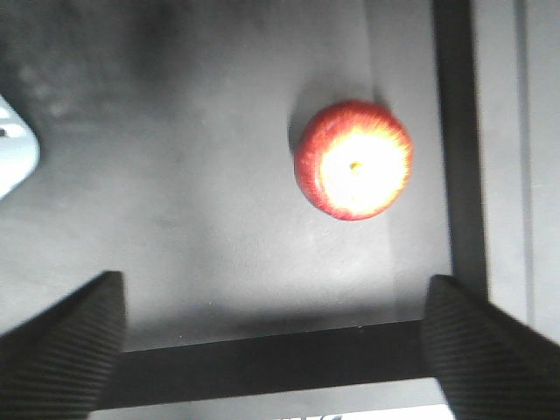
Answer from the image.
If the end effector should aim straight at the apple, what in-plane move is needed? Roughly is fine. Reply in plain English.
Pointing the fingers straight at the apple calls for a shift of 4 cm right and 0 cm up.
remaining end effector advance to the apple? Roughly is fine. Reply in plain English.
Counting only the direction the gripper points, the apple is ahead of the jaw tips by 14 cm.
